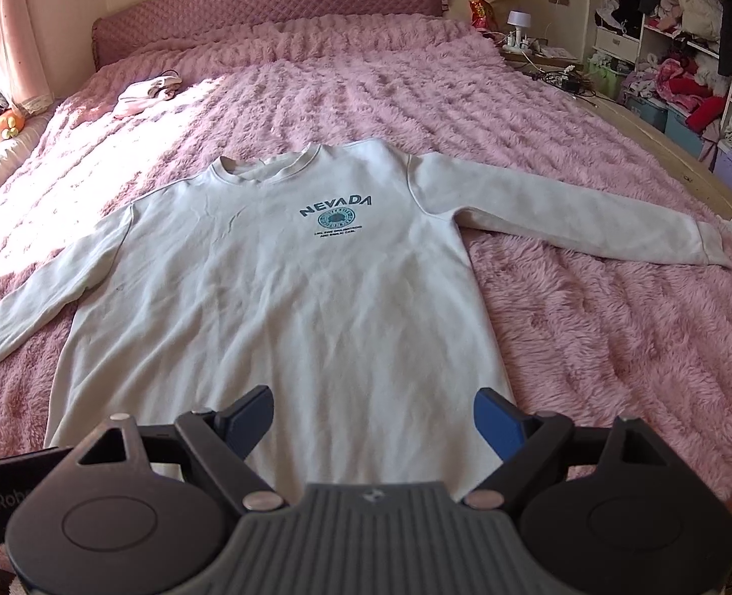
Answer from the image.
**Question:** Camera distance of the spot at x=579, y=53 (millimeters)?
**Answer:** About 1996mm.

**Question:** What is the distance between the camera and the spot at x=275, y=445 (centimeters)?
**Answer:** About 29.5cm.

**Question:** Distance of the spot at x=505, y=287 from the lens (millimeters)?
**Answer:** About 393mm.

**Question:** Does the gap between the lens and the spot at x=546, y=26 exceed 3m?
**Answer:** No.

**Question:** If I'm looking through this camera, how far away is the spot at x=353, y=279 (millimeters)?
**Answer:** About 414mm.

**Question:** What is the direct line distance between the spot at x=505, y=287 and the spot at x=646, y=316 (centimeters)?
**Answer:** About 17.2cm.

